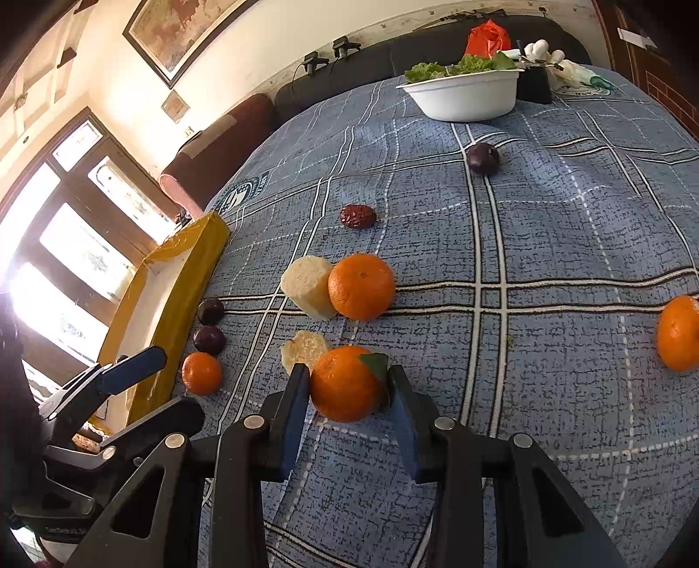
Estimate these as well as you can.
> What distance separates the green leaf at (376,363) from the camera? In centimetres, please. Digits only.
11.1
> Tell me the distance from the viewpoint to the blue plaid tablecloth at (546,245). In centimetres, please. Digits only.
12.2
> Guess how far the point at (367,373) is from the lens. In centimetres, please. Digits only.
10.8
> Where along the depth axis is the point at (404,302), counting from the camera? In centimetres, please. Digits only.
15.3
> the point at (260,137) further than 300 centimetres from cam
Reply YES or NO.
NO
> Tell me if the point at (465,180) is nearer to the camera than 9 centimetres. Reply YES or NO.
NO
